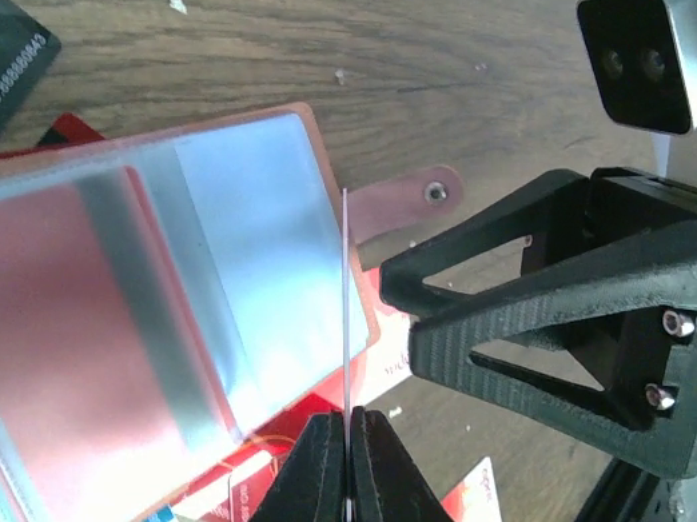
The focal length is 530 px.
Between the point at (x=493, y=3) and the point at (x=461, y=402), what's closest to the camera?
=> The point at (x=461, y=402).
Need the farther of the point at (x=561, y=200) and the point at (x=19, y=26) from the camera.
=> The point at (x=561, y=200).
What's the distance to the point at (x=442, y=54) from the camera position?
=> 28.3 cm.
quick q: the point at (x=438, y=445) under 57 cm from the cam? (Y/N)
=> Y.
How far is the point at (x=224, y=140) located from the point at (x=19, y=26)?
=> 6.4 cm.
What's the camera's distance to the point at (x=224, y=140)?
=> 17.1 cm.
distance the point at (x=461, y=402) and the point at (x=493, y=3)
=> 24.6 cm.
